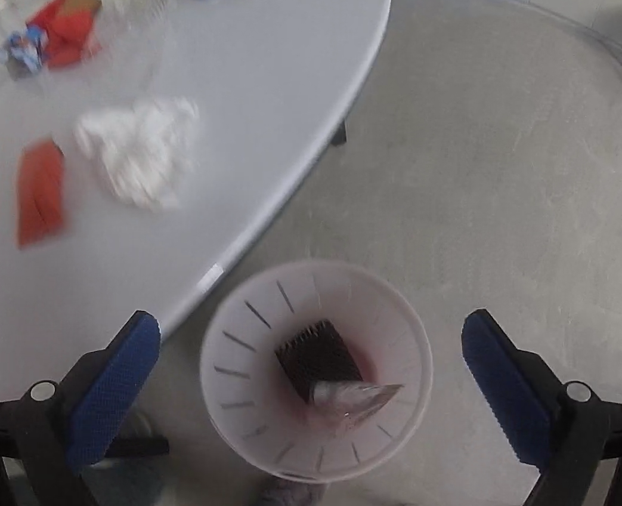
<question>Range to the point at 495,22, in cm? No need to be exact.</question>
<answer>Around 135 cm.</answer>
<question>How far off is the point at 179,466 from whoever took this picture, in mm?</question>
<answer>Around 790 mm.</answer>
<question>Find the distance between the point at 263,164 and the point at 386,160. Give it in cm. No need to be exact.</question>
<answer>Around 94 cm.</answer>
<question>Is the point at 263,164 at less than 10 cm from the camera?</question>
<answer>No.</answer>
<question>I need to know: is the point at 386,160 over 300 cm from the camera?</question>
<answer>No.</answer>
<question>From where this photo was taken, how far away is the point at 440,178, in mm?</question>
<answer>Around 1047 mm.</answer>
